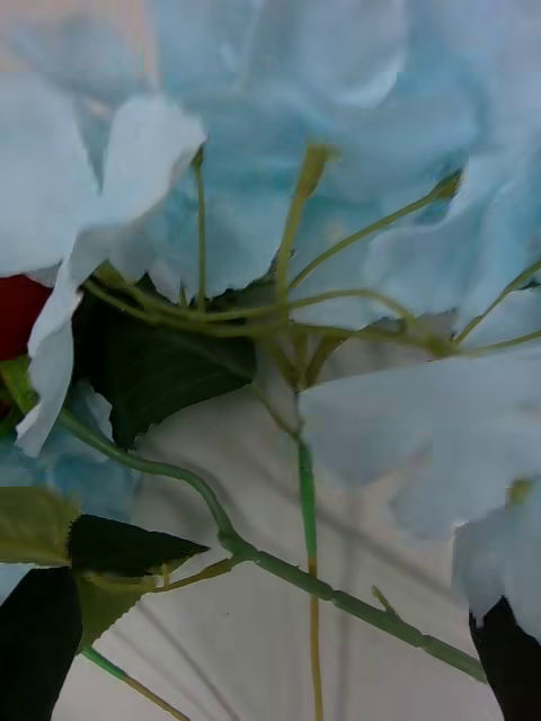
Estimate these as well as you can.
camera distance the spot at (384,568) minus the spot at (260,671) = -0.030 meters
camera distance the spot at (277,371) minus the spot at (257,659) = -0.041 meters
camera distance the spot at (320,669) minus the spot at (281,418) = 0.026 meters
